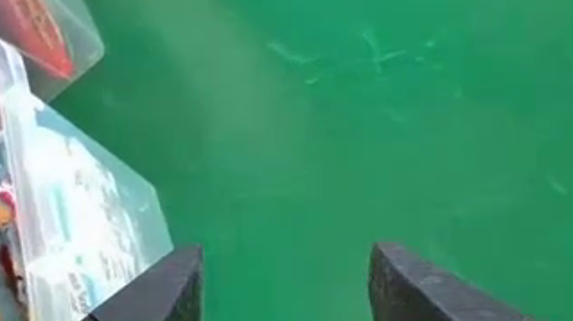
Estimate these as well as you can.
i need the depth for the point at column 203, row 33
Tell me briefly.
That's 44.8 cm.
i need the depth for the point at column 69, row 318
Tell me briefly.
That's 22.2 cm.
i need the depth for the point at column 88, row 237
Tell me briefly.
That's 27.7 cm.
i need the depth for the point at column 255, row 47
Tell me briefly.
That's 41.9 cm.
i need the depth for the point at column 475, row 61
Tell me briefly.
That's 34.4 cm.
